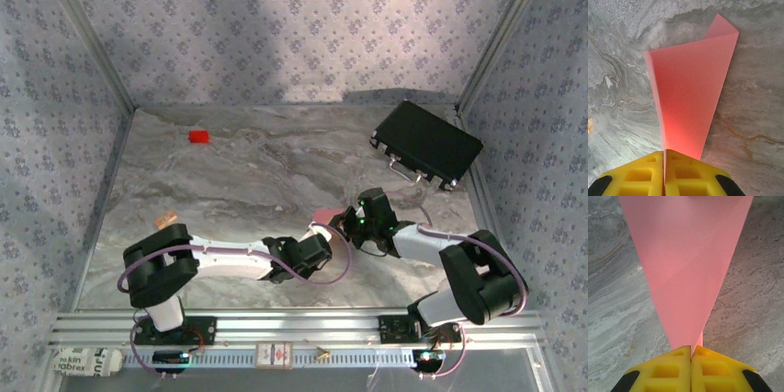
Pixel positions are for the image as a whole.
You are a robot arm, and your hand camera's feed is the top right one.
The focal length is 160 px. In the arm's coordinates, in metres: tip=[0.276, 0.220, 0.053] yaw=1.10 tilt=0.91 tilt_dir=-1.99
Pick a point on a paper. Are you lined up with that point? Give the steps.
Paper: at (690, 93)
Spot straight below the gripper: (701, 133)
Error right in the picture ≈ -0.007 m
Error up in the picture ≈ 0.030 m
Picture right, in the arm's axes = (cos(yaw), sin(yaw)) = (cos(1.10), sin(1.10)) = (0.454, 0.891)
Picture up, in the arm's axes = (-sin(yaw), cos(yaw)) = (-0.891, 0.454)
Move = error right × picture right + error up × picture up = -0.007 × (0.454, 0.891) + 0.030 × (-0.891, 0.454) = (-0.030, 0.007) m
New position = tip + move = (0.276, 0.220) + (-0.030, 0.007) = (0.246, 0.227) m
Length of the move = √((-0.030)² + 0.007²) = 0.031 m
Lined up (within 0.02 m)? 0.031 ≥ 0.02, so no
